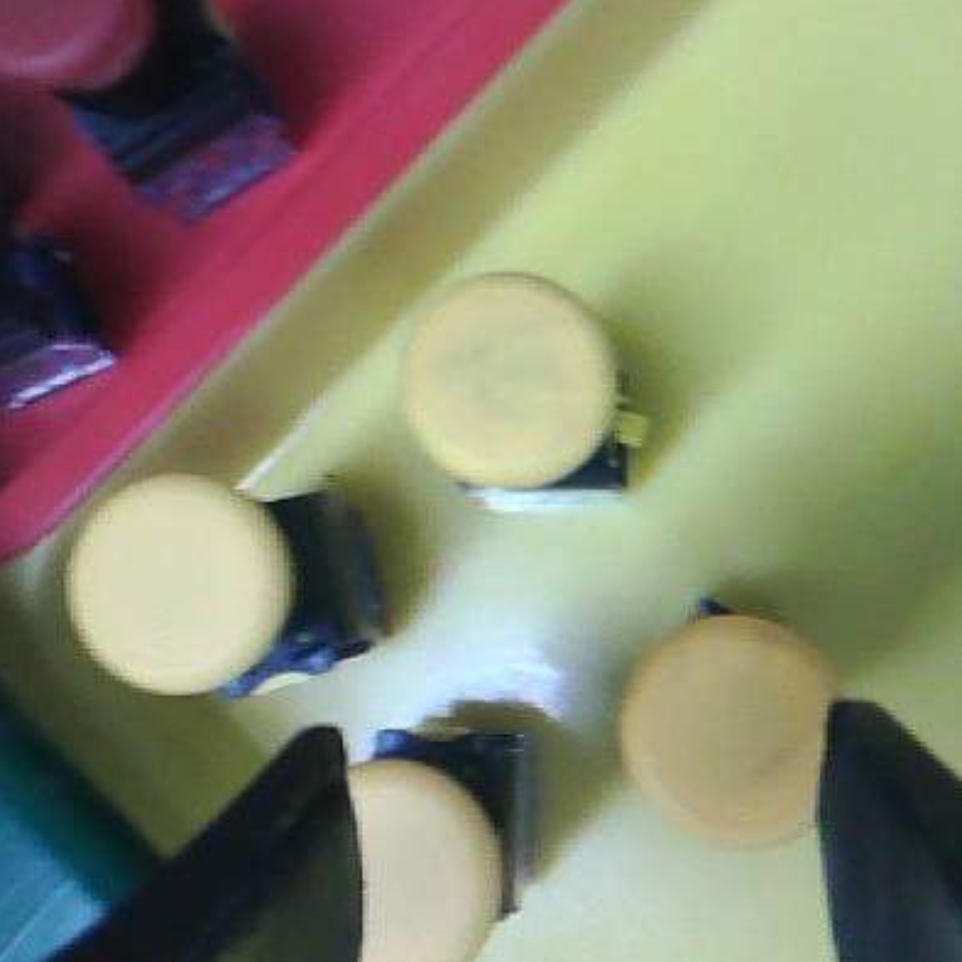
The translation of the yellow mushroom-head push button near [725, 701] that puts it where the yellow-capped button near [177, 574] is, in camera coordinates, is 0.093 m to the left, 0.021 m up and 0.003 m forward.
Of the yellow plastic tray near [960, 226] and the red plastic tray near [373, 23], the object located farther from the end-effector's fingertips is the red plastic tray.
